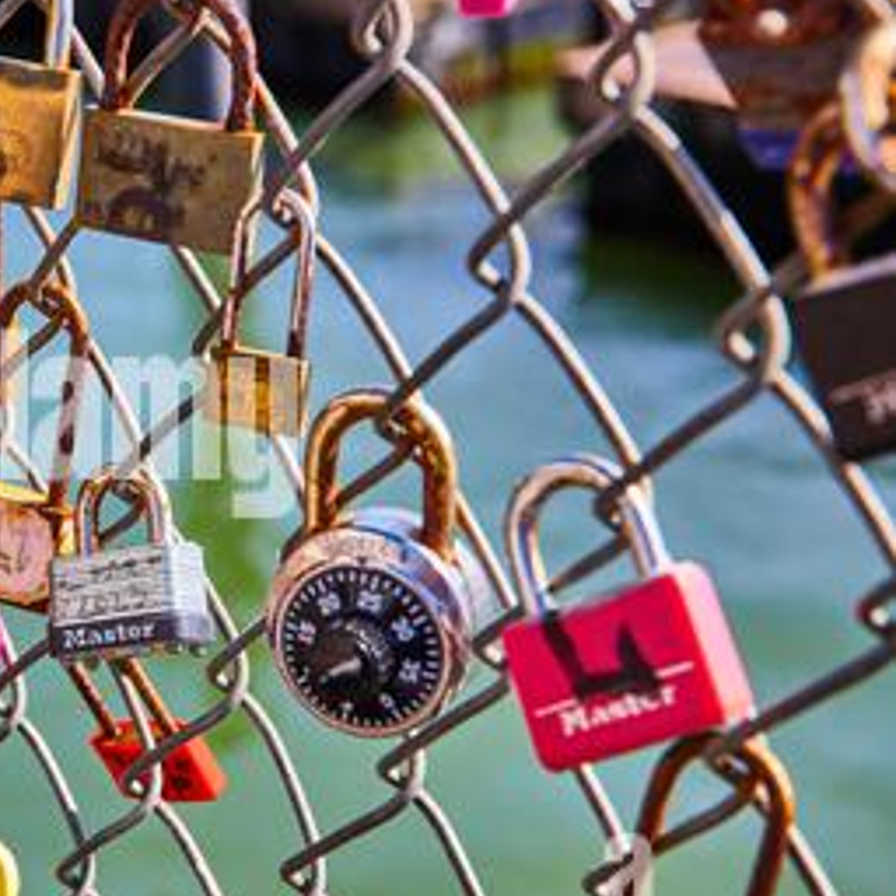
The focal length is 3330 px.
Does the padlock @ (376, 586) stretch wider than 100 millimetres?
no
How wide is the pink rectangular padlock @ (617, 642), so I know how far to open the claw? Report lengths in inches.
Best guess: 1.9 inches.
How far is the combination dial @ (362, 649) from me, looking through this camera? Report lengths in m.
I'd say 0.769 metres.
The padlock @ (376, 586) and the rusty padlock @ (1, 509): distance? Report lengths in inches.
About 5.0 inches.
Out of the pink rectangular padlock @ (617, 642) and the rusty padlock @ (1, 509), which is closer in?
Pretty sure it's the pink rectangular padlock.
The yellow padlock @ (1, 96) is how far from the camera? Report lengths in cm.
The yellow padlock @ (1, 96) sits about 80.5 centimetres away.
